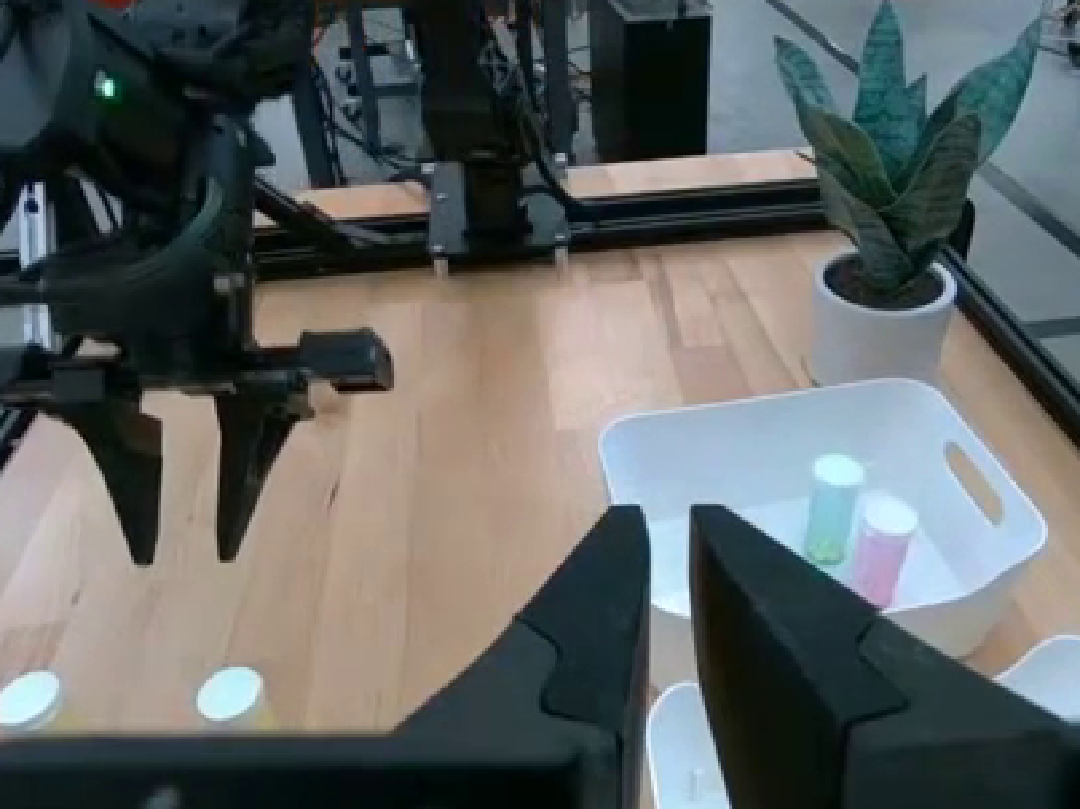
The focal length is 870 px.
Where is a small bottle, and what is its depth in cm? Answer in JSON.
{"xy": [231, 695], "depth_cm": 36.6}
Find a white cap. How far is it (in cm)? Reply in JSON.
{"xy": [28, 703], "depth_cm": 36.6}
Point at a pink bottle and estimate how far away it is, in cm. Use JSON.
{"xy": [885, 515], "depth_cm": 43.2}
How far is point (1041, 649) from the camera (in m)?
0.361
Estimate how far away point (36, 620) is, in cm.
47.9
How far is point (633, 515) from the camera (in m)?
0.101
